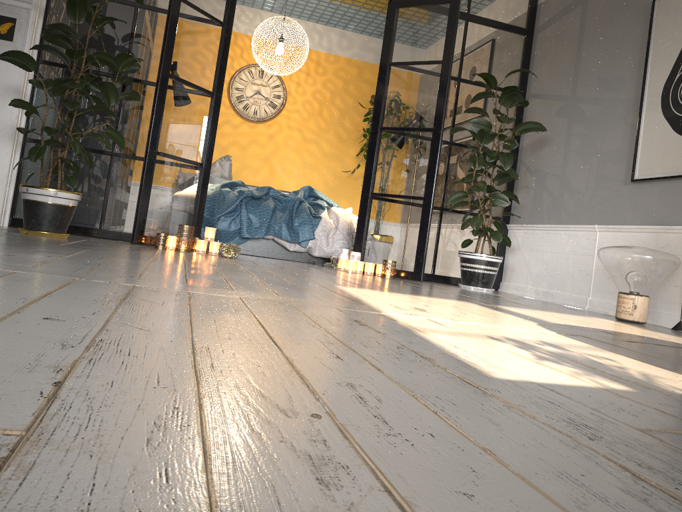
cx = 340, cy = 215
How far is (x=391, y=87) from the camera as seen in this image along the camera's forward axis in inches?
194

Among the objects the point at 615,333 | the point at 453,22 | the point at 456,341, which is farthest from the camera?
the point at 453,22

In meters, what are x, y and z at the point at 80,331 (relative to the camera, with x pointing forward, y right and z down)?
(1.00, -0.44, 0.19)

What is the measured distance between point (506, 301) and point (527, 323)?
146cm

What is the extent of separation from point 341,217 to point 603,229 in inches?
88.2

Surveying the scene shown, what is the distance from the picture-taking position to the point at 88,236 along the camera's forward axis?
436cm

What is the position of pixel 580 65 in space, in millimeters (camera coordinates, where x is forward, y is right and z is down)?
(4631, 1882, -1183)

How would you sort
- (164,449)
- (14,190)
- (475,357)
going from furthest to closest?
(14,190) → (475,357) → (164,449)

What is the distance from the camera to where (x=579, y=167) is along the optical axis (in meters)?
4.46

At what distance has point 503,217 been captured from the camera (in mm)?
5265

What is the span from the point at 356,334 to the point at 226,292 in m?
0.65

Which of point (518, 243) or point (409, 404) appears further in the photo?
point (518, 243)

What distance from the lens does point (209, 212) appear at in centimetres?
498

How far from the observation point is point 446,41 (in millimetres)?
4710

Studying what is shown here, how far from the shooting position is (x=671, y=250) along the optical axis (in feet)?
11.5

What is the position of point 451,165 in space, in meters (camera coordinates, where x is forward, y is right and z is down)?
(5.15, 0.96, -0.44)

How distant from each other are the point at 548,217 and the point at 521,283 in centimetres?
62

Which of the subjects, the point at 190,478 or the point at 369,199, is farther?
the point at 369,199

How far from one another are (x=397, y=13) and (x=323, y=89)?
2711 millimetres

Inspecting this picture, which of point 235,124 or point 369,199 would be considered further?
point 235,124

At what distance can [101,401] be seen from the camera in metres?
0.64

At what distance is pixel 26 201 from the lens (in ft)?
11.8

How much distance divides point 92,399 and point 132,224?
13.2 feet
